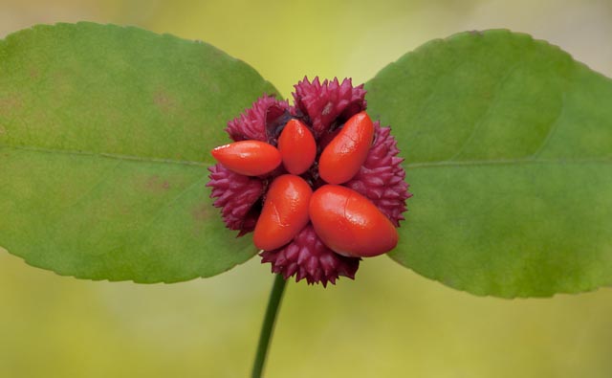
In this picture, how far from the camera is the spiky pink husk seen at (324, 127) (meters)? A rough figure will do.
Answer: About 0.10 m from the camera.
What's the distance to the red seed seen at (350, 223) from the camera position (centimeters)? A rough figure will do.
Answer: Its depth is about 9 cm.
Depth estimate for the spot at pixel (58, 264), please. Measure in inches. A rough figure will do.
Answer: The spot at pixel (58, 264) sits about 4 in away.
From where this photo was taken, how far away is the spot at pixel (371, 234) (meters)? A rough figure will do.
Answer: It's about 0.09 m away.
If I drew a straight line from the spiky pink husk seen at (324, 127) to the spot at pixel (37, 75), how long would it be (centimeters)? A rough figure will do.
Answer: Roughly 3 cm.
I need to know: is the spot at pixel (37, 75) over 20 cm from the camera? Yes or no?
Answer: No.
